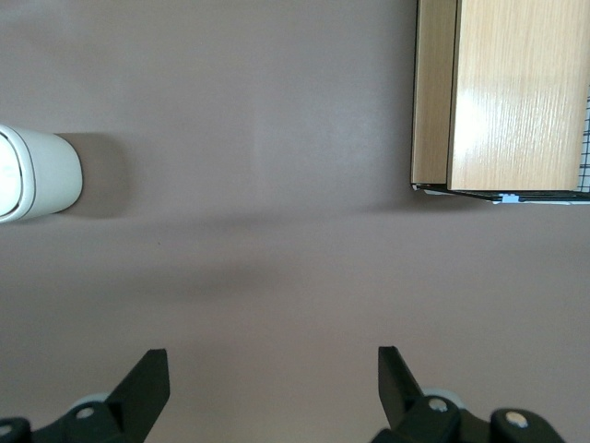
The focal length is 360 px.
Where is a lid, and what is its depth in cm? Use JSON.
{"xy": [11, 182], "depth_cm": 44.5}
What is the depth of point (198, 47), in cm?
54.7
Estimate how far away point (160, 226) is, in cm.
59.0
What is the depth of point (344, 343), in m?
0.622
